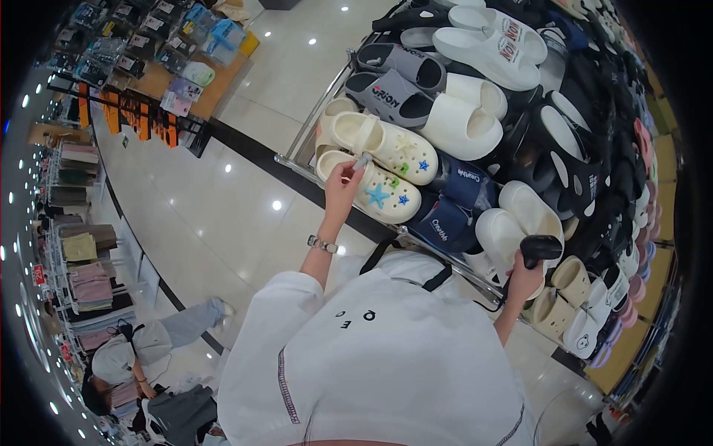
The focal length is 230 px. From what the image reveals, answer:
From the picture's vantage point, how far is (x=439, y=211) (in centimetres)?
44.5

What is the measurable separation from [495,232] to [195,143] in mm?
2150

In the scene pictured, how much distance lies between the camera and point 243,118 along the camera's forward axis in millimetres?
1544

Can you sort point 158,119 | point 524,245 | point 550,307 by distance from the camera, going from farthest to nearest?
point 158,119 > point 550,307 > point 524,245

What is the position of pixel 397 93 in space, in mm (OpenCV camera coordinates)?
(119, -288, 436)

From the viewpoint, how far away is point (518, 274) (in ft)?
1.07

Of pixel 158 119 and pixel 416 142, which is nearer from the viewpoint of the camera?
pixel 416 142

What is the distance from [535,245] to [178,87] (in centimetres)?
185.2

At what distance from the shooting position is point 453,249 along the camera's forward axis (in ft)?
1.61

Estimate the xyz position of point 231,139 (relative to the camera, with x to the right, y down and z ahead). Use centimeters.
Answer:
(-90.0, -67.7, 158.6)

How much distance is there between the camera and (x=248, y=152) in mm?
1529

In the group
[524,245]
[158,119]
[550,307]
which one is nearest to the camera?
[524,245]

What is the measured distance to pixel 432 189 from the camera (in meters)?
0.49

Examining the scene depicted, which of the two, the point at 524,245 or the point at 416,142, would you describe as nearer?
the point at 524,245

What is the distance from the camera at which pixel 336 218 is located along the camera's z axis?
16.29 inches

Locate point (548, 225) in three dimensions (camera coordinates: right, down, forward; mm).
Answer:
(476, 3, 367)

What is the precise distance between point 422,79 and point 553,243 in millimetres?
453

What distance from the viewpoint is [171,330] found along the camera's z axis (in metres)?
1.04

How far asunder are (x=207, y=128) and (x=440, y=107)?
189.7cm

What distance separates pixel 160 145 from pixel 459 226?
2444 millimetres

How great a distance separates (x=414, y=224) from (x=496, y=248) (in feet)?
0.66

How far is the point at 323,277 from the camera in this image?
1.323ft

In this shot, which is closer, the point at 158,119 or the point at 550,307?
the point at 550,307
